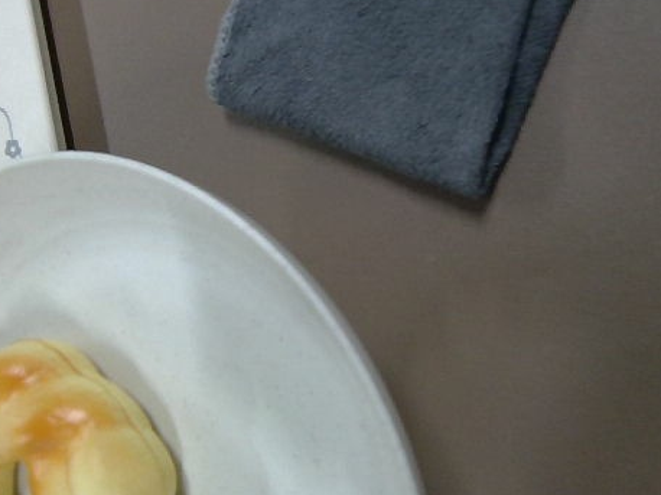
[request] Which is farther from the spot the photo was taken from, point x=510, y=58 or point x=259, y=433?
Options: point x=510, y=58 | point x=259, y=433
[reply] point x=510, y=58
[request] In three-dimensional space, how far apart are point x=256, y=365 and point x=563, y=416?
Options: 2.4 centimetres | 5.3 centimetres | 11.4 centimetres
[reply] 11.4 centimetres
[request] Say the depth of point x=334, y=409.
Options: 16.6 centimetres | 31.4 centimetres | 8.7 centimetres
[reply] 16.6 centimetres
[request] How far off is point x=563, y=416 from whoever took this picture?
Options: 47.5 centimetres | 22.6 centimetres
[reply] 22.6 centimetres
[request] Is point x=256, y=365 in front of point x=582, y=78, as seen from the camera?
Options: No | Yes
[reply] Yes
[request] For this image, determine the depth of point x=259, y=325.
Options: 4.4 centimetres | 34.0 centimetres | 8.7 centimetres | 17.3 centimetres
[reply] 17.3 centimetres
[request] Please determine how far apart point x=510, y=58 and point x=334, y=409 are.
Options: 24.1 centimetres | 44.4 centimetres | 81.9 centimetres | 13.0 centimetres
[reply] 13.0 centimetres
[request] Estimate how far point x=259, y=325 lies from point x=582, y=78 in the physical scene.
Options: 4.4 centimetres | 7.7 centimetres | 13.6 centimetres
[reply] 13.6 centimetres
